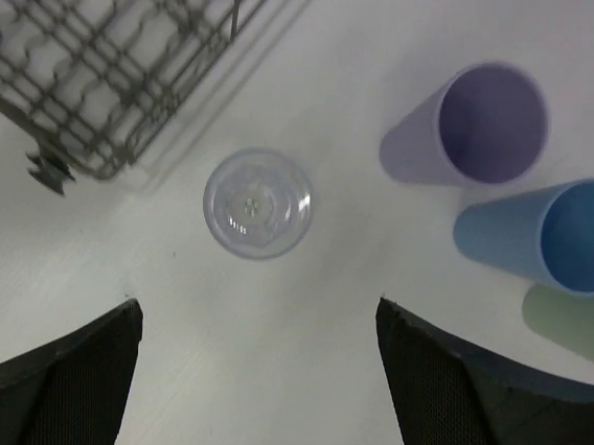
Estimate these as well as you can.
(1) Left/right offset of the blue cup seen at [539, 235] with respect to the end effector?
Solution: 20.2 cm right
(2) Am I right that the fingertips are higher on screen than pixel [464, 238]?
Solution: no
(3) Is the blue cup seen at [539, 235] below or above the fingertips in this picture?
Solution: above
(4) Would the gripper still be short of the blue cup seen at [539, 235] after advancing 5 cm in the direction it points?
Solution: yes
